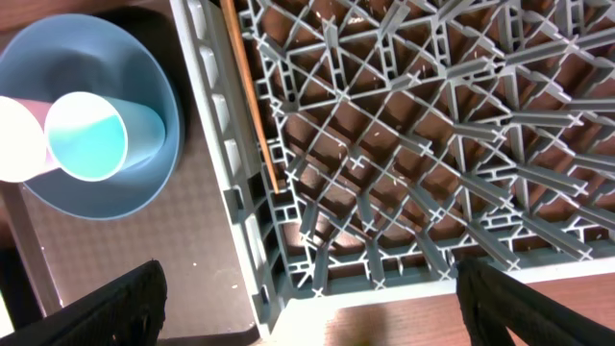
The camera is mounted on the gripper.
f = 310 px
wrist-cam vertical offset from the gripper axis to the blue plate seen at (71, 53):
up: 5 centimetres
distance, fingertips to the pink cup:
32 centimetres
the blue plate left/right from fingers:
left: 25 centimetres
fingertip plane to the blue plate:
28 centimetres
